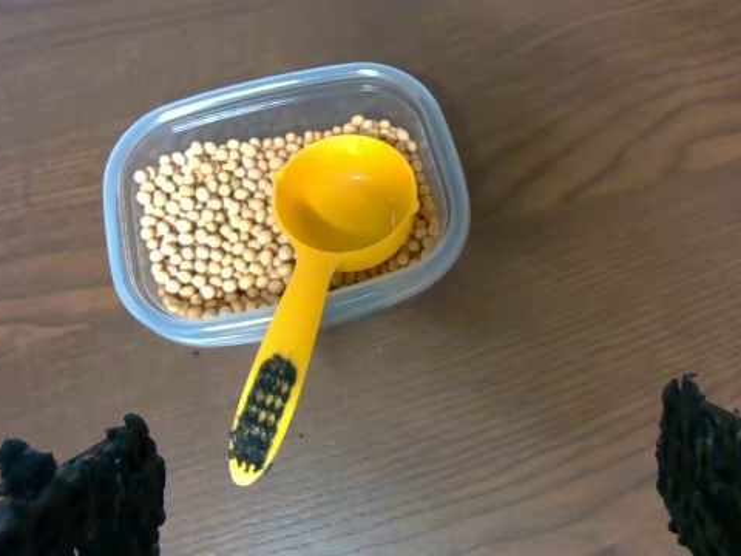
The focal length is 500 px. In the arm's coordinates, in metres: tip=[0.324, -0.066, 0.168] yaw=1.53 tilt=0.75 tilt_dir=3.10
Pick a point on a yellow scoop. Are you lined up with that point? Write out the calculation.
Yellow scoop: pixel (346, 206)
Where the gripper would land, going straight down: (391, 448)
Offset right in the picture ≈ -0.023 m
Offset up in the picture ≈ 0.111 m
Picture right, in the arm's axes = (cos(yaw), sin(yaw)) = (cos(1.53), sin(1.53)) = (0.041, 0.999)
Picture up, in the arm's axes = (-sin(yaw), cos(yaw)) = (-0.999, 0.041)
Move = offset right × picture right + offset up × picture up = -0.023 × (0.041, 0.999) + 0.111 × (-0.999, 0.041) = (-0.112, -0.018) m
New position = tip + move = (0.324, -0.066) + (-0.112, -0.018) = (0.212, -0.084) m
Distance to move = √((-0.112)² + (-0.018)²) = 0.113 m
Lined up (within 0.02 m)? 0.113 ≥ 0.02, so no
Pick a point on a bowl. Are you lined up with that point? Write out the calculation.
Bowl: pixel (309, 99)
Where the gripper would land, going straight down: (391, 448)
Offset right in the picture ≈ -0.042 m
Offset up in the picture ≈ 0.162 m
Picture right, in the arm's axes = (cos(yaw), sin(yaw)) = (cos(1.53), sin(1.53)) = (0.041, 0.999)
Picture up, in the arm's axes = (-sin(yaw), cos(yaw)) = (-0.999, 0.041)
Move = offset right × picture right + offset up × picture up = -0.042 × (0.041, 0.999) + 0.162 × (-0.999, 0.041) = (-0.164, -0.035) m
New position = tip + move = (0.324, -0.066) + (-0.164, -0.035) = (0.160, -0.101) m
Distance to move = √((-0.164)² + (-0.035)²) = 0.168 m
Lined up (within 0.02 m)? 0.168 ≥ 0.02, so no
